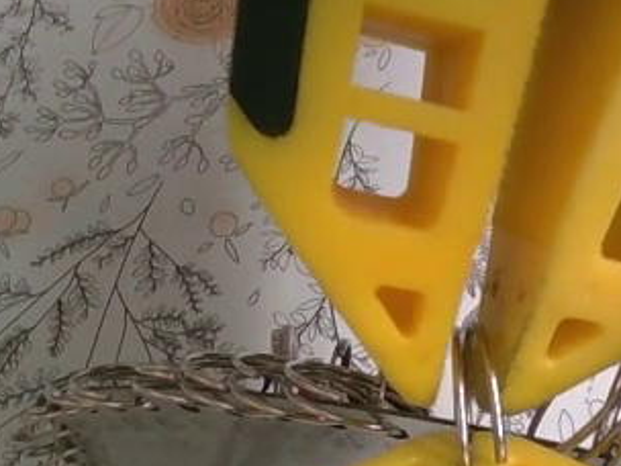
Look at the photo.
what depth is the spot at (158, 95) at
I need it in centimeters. roughly 29.2 centimeters
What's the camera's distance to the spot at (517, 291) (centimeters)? roughly 8.3 centimeters
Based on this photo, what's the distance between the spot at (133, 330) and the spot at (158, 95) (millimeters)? roughly 88 millimeters
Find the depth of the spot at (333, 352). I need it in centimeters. roughly 23.8 centimeters
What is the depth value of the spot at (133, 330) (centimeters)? roughly 25.0 centimeters
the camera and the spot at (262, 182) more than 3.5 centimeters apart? yes
